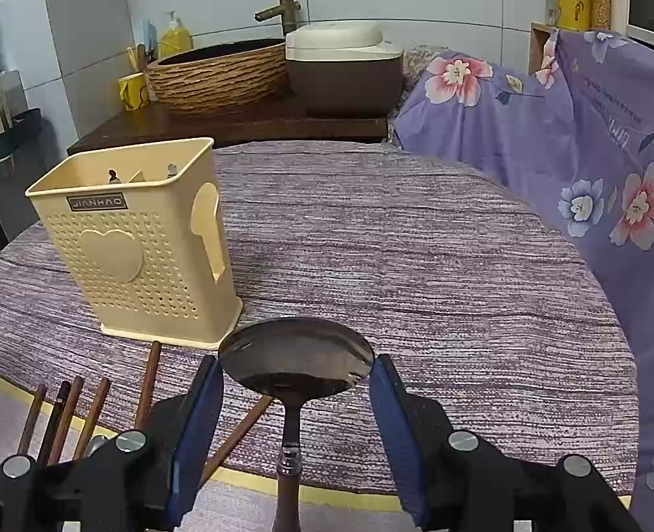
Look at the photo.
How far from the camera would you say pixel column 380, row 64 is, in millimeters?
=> 683 mm
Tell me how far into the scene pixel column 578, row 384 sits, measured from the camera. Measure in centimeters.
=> 26 cm
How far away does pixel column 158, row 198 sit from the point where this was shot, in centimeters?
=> 22 cm
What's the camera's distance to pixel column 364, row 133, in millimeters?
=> 774 mm
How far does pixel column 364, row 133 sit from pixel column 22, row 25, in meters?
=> 0.94 m
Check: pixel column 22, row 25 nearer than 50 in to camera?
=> yes
